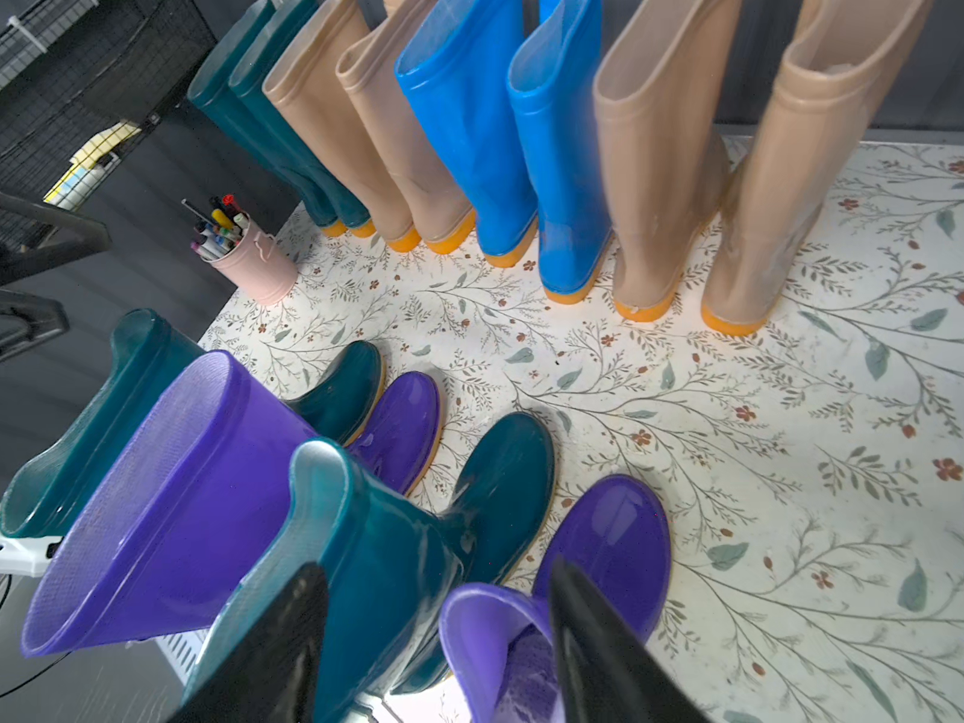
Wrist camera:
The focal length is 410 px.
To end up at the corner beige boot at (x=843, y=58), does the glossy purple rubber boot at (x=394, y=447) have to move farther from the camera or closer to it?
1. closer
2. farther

1

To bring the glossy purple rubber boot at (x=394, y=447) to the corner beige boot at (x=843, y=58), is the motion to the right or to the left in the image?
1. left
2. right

2

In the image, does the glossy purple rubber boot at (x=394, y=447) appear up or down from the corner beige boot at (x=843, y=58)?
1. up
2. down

2

